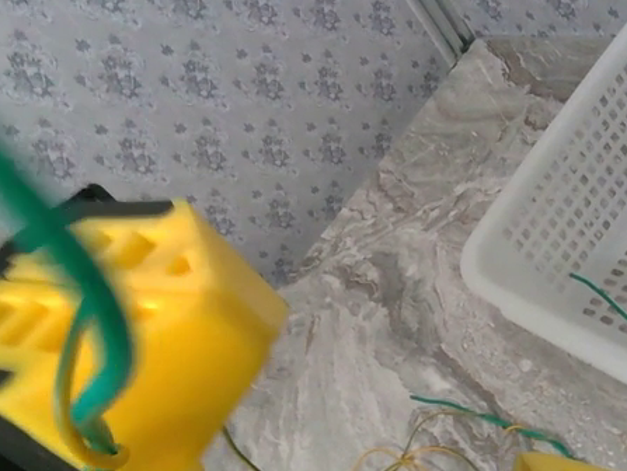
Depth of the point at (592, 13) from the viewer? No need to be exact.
59 cm
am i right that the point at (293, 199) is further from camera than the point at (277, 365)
Yes
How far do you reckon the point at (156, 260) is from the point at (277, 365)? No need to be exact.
55 cm
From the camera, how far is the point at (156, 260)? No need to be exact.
10 cm
